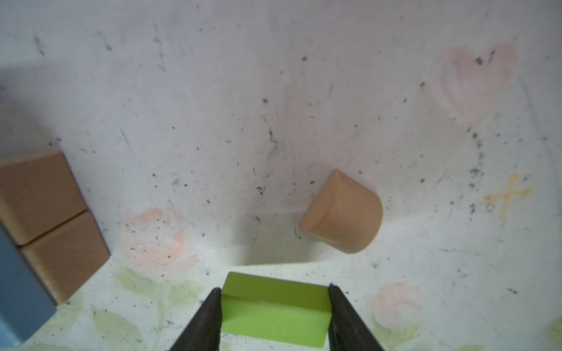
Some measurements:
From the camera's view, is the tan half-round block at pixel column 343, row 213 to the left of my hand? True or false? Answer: false
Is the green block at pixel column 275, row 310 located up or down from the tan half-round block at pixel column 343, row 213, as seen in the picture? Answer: down
